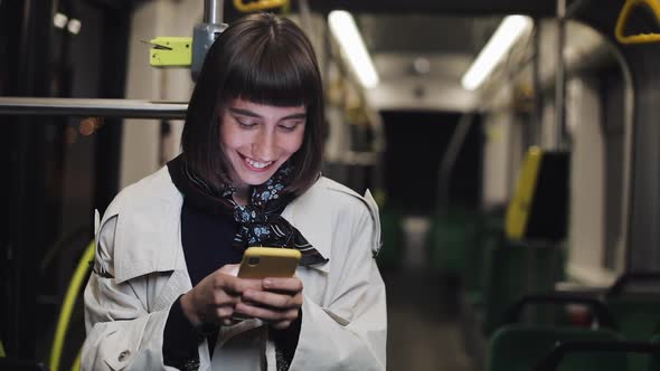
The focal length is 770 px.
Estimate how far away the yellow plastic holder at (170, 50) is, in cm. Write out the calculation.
Edges: (149, 52), (192, 51)
Real span ≈ 8.6 cm
Span in the image = √((192 - 149)² + (52 - 51)²) = 43 px
Depth = focal length · real span / span in the image = 770 · 8.6 / 43 = 154.0 cm
